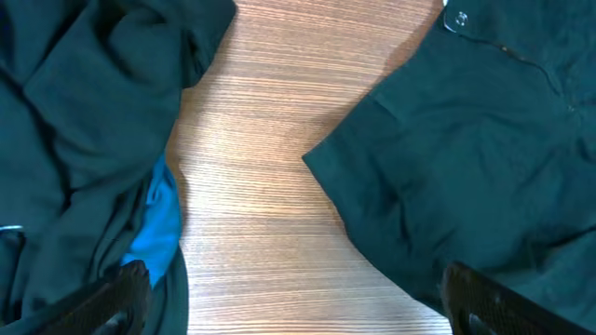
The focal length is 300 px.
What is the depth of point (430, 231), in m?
0.349
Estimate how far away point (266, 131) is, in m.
0.306
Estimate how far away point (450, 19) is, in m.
0.322
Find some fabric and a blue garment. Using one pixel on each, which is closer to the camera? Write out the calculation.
Fabric: pixel (452, 167), depth ≈ 34.8 cm
Blue garment: pixel (154, 246), depth ≈ 26.8 cm
Comparison: 26.8 < 34.8
Closer: blue garment
